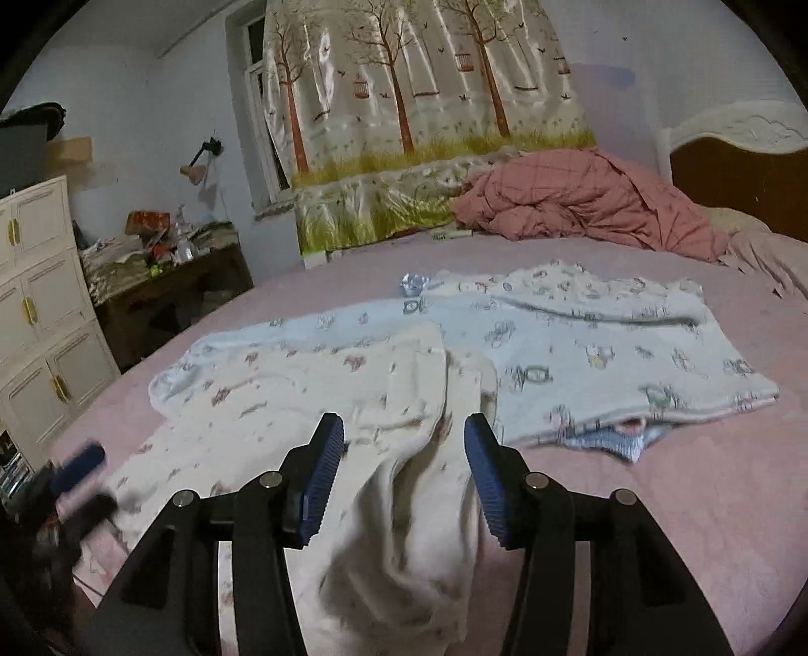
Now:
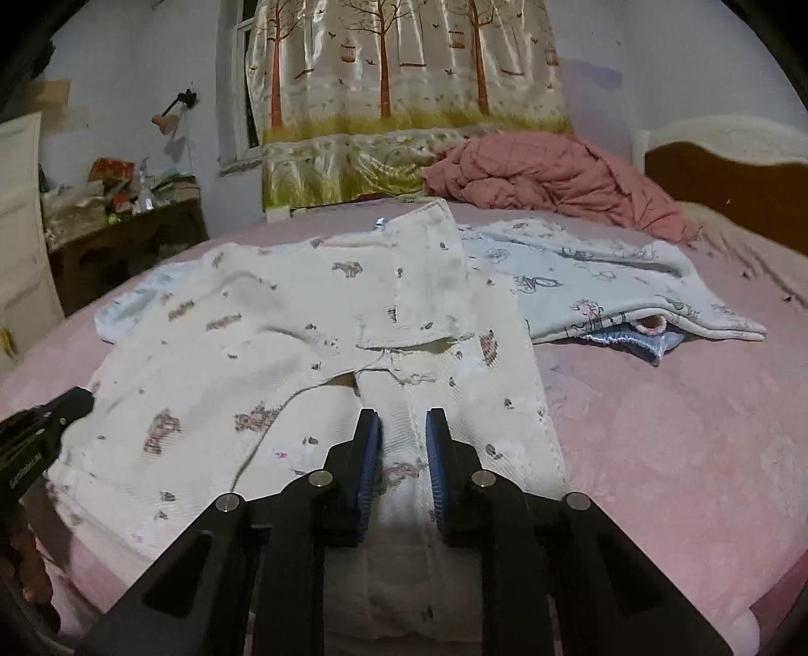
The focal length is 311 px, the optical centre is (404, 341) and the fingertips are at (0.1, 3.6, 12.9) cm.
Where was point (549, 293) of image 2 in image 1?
[532, 396]
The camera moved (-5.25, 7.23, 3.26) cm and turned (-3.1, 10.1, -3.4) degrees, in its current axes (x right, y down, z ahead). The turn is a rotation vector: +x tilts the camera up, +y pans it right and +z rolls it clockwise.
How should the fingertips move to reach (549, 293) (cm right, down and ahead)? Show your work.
Same point in image 1: (532, 396)
Lens distortion: too large to triangulate
Estimated depth ≈ 22.2 cm
Right of the camera ≈ 11.3 cm
Down from the camera ≈ -3.7 cm
From the fingertips = (right, down, depth) − fingertips = (11.3, -3.7, 22.2) − (0.1, 3.6, 12.9) = (11.2, -7.3, 9.3) cm
Between the fingers? no
